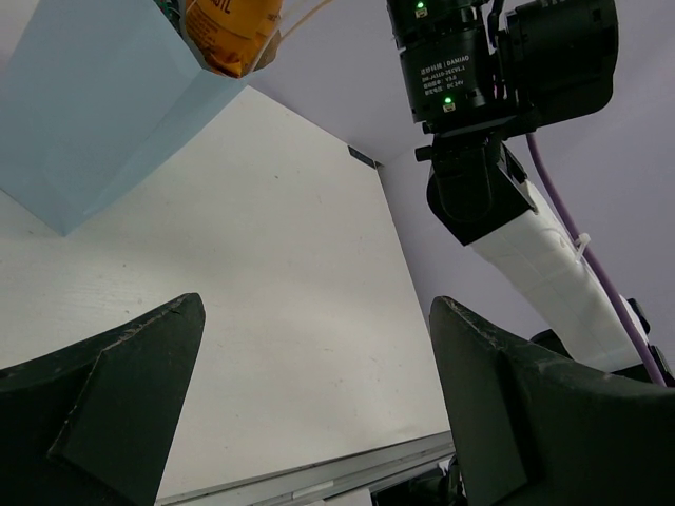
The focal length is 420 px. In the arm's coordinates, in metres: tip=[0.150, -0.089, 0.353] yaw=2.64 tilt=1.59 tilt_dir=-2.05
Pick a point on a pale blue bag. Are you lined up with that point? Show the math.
Pale blue bag: at (107, 92)
Spot straight below the gripper: (12, 470)
Gap right in the image ≈ -0.094 m, ignoring height (the point only appears right of the landing spot because of the viewpoint)
Gap up in the image ≈ 0.219 m
Image right, in the arm's axes = (cos(yaw), sin(yaw)) = (cos(2.64), sin(2.64)) = (-0.877, 0.481)
Image up, in the arm's axes = (-sin(yaw), cos(yaw)) = (-0.481, -0.877)
Move = gap right × image right + gap up × image up = -0.094 × (-0.877, 0.481) + 0.219 × (-0.481, -0.877) = (-0.023, -0.237) m
Goal = tip + move = (0.150, -0.089) + (-0.023, -0.237) = (0.127, -0.326) m
Length of the move = √((-0.023)² + (-0.237)²) = 0.238 m
Lined up (within 0.02 m)? 0.238 ≥ 0.02, so no
